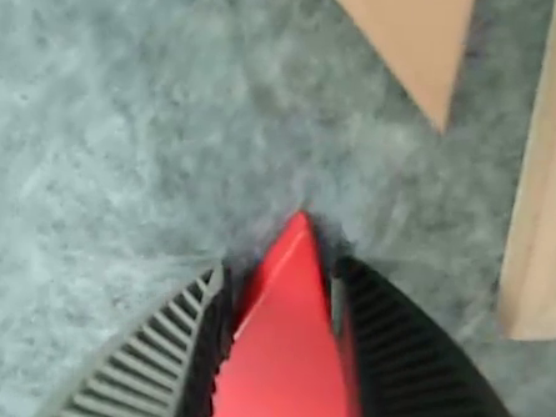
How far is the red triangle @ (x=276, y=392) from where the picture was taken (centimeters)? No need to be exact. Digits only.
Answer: 13
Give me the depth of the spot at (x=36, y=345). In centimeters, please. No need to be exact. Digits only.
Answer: 13
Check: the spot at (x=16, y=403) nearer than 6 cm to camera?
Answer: no
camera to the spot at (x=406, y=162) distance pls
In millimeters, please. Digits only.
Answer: 108
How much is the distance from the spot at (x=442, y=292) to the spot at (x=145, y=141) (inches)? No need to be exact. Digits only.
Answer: 3
